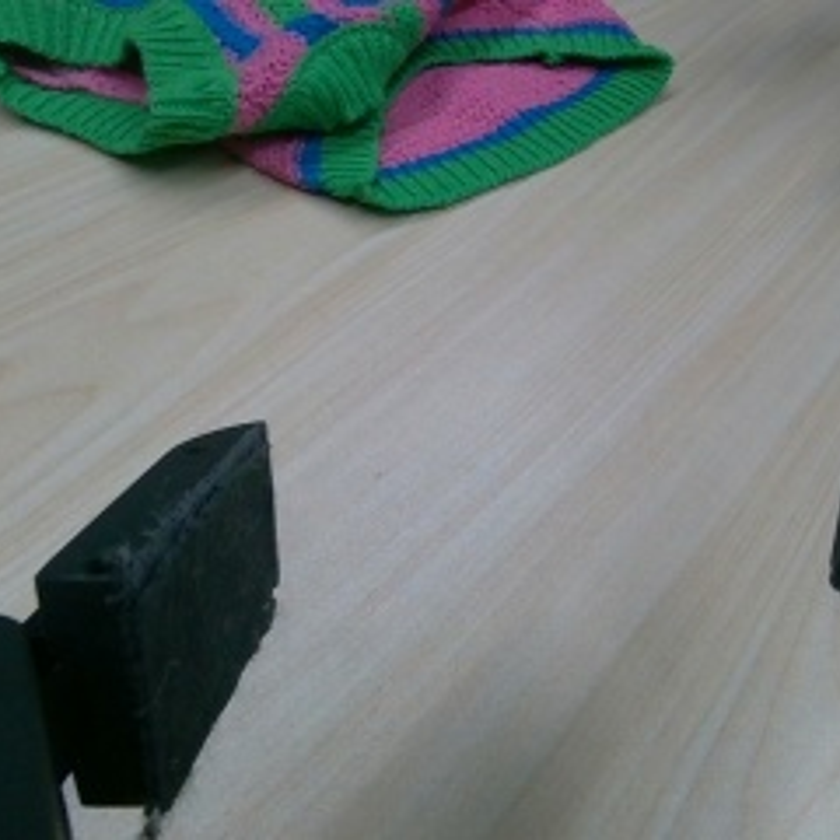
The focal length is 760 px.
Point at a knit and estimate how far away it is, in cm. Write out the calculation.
Pixel: (393, 103)
Edge pixels: (8, 105), (645, 105)
Apparent size = 645 - 8 = 637 px
True size ≈ 21.2 cm
Distance = focal length · true size / apparent size = 760 · 21.2 / 637 = 25.3 cm
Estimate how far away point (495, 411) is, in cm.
18.7
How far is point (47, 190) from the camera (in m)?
0.22
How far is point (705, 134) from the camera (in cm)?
27.1
